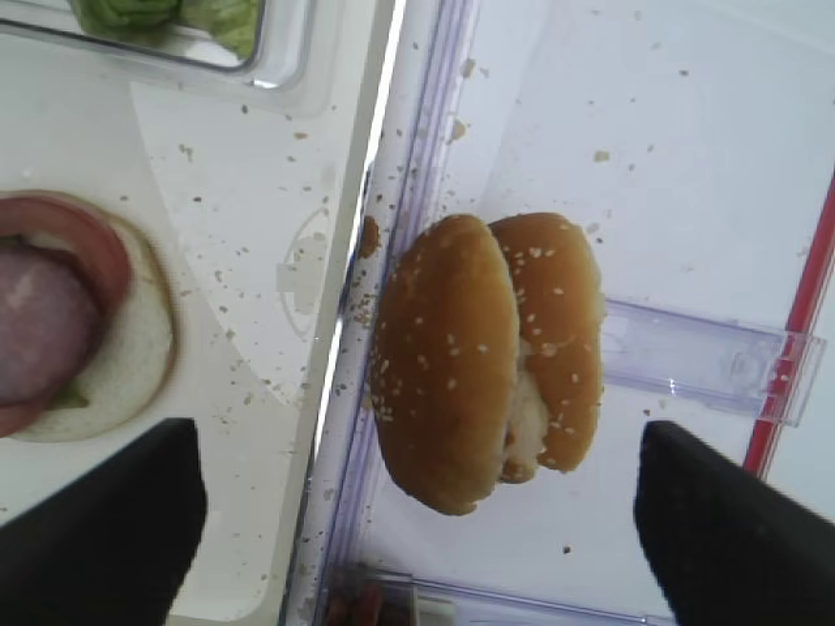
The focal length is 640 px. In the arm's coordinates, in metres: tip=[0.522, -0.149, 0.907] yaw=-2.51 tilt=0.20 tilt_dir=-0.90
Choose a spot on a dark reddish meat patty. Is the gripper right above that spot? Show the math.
Dark reddish meat patty: at (50, 318)
Going straight down, the gripper lands at: (420, 387)
Gap right in the image ≈ -0.123 m
Gap up in the image ≈ 0.006 m
Image right, in the arm's axes = (cos(yaw), sin(yaw)) = (cos(-2.51), sin(-2.51)) = (-0.807, -0.590)
Image up, in the arm's axes = (-sin(yaw), cos(yaw)) = (0.590, -0.807)
Move = gap right * image right + gap up * image up = -0.123 * (-0.807, -0.590) + 0.006 * (0.590, -0.807) = (0.103, 0.068) m
Goal = tip + move = (0.522, -0.149) + (0.103, 0.068) = (0.625, -0.081) m
Distance to move = sqrt(0.103^2 + 0.068^2) = 0.123 m
Lined up (within 0.02 m)? 0.123 >= 0.02, so no
